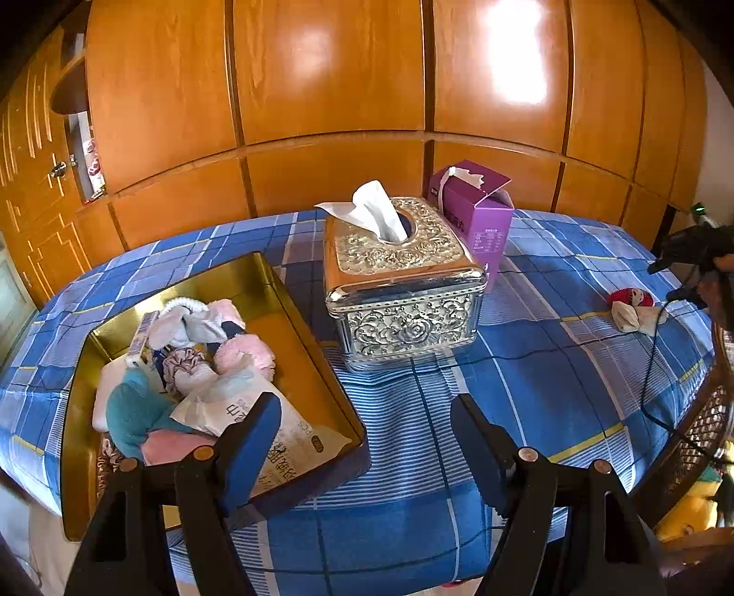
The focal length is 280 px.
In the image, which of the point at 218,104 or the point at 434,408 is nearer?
the point at 434,408

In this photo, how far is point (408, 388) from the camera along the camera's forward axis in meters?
0.233

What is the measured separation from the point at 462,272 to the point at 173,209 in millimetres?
635

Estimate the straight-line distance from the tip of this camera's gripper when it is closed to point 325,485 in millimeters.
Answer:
79

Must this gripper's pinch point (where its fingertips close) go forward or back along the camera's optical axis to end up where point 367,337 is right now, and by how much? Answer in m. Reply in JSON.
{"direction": "forward", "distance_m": 0.083}

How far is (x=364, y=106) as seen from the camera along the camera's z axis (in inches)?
16.82

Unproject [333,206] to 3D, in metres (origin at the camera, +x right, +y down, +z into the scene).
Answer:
(-0.026, -0.096, 0.223)

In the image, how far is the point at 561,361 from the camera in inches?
9.46

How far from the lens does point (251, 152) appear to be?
46.1cm

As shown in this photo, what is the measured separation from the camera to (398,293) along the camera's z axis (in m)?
0.188

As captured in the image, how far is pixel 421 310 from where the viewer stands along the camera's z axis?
0.200m

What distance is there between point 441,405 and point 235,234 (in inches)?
18.72

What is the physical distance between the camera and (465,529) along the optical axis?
14.4 centimetres

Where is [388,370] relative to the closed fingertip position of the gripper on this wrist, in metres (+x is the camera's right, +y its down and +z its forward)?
(0.022, 0.009, 0.116)

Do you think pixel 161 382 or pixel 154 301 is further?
pixel 154 301

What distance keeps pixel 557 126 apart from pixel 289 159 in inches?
25.46

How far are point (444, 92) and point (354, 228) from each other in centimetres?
45.1

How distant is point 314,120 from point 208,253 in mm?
321

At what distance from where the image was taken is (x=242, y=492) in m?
0.067

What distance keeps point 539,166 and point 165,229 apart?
92.8cm

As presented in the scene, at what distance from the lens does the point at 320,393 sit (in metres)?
0.233

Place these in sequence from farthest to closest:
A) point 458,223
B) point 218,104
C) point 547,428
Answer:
1. point 218,104
2. point 458,223
3. point 547,428

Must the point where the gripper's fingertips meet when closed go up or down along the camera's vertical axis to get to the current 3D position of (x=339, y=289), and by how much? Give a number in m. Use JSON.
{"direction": "up", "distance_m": 0.055}

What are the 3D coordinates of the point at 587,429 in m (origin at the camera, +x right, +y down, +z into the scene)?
(0.201, 0.098, 0.180)

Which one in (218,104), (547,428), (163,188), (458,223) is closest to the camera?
(547,428)

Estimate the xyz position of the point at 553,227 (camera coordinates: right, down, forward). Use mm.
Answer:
(432, -211, 511)

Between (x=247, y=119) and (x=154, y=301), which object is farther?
(x=247, y=119)
